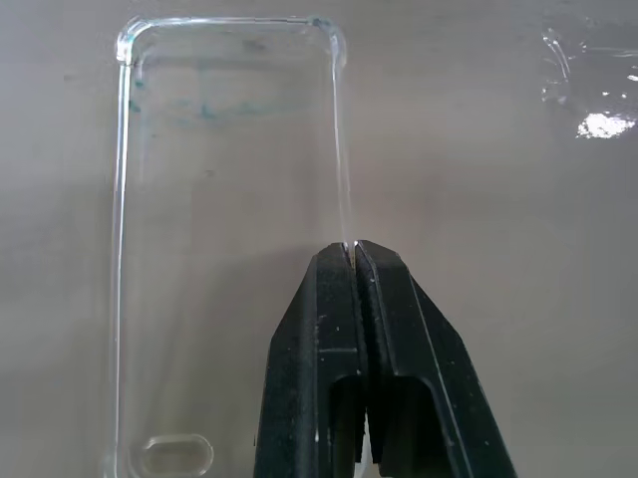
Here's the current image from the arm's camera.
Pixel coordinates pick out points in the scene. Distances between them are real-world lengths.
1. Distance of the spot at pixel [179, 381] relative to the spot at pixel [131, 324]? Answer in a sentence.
As the crow flies, the spot at pixel [131, 324] to the spot at pixel [179, 381] is 2.0 cm.
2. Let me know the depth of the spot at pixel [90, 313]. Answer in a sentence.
From where the picture was taken, the spot at pixel [90, 313] is about 10.3 cm away.
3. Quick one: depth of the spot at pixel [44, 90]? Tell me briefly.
The spot at pixel [44, 90] sits 11.5 cm from the camera.
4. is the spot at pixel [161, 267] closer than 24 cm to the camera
yes
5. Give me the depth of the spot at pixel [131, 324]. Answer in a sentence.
The spot at pixel [131, 324] lies at roughly 10.3 cm from the camera.
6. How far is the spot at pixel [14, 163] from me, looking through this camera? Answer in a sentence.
In camera coordinates, the spot at pixel [14, 163] has a depth of 11.0 cm.
